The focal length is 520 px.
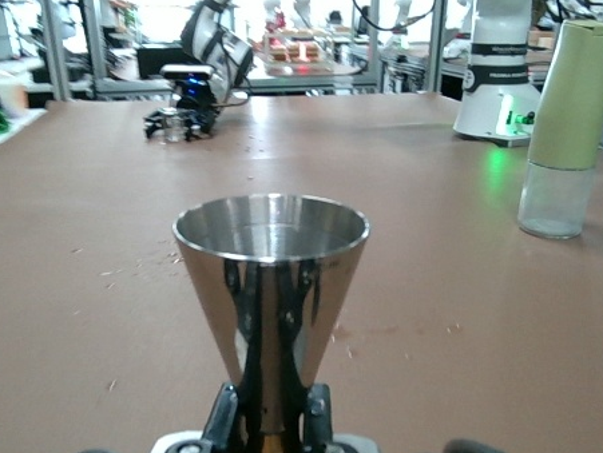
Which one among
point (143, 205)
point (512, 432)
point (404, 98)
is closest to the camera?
point (512, 432)

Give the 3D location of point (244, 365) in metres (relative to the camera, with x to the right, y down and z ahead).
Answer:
(-0.013, 0.033, 0.121)

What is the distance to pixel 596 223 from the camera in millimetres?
641

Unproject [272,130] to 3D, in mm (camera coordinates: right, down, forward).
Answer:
(-66, -216, 1170)

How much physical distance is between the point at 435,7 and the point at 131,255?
144.6 cm

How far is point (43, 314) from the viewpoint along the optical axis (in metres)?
0.446

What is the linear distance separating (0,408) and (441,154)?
0.824 metres

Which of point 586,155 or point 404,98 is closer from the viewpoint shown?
point 586,155

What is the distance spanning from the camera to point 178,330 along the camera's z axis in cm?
42.4

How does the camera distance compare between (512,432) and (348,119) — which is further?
(348,119)

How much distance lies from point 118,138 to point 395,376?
35.61 inches

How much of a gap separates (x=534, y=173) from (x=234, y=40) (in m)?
0.836

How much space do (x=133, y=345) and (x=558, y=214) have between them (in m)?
0.477

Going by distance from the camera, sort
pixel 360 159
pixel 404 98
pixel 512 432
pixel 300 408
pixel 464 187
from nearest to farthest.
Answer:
pixel 300 408 < pixel 512 432 < pixel 464 187 < pixel 360 159 < pixel 404 98

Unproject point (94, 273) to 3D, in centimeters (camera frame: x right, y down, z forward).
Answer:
(-20.8, 4.7, 51.9)

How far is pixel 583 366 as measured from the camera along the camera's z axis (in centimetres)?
37.8

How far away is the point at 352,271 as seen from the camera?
117 mm

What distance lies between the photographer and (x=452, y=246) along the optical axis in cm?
57.8

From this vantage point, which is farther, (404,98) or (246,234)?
(404,98)

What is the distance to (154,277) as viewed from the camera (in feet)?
1.683

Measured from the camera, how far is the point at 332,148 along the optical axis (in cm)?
100.6

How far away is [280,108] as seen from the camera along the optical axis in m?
1.444

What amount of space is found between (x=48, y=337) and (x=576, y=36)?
57.8 centimetres
